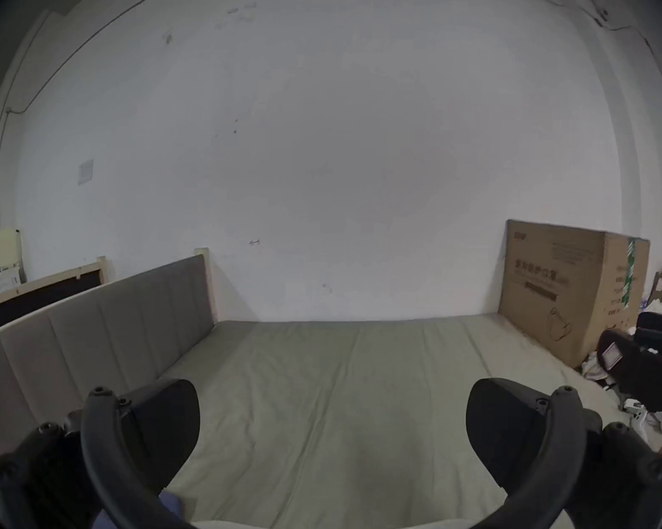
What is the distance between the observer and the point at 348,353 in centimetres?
82.6

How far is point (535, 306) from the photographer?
78.5 cm

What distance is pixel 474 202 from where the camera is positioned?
3.233 feet

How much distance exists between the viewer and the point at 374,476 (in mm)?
343

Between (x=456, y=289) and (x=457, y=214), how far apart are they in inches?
14.34

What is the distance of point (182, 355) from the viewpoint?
78.7 cm

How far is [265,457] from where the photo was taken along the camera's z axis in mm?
390

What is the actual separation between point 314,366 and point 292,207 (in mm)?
665

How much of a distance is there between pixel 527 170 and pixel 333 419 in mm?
1405

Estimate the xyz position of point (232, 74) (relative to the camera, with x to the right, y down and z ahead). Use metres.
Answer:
(-0.495, -0.963, 0.903)

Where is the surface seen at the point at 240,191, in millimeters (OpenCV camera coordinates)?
(-419, -341, 1028)

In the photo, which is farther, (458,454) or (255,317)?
(255,317)

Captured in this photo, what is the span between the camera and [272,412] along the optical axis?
0.533 m

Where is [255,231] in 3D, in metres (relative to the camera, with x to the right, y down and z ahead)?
(-0.344, -0.154, 1.062)

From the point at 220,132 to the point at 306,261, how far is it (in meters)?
0.764

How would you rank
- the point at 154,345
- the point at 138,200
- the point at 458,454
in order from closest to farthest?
the point at 458,454 → the point at 154,345 → the point at 138,200

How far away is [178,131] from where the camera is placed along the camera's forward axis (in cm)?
97.3

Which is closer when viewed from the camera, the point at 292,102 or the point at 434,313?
the point at 292,102

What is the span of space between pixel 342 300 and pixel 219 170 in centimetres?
85.5

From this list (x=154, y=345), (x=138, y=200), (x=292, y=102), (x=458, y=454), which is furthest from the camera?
(x=138, y=200)

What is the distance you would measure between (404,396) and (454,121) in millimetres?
1148

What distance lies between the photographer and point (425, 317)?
1.099 meters

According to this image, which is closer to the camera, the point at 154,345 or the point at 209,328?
the point at 154,345
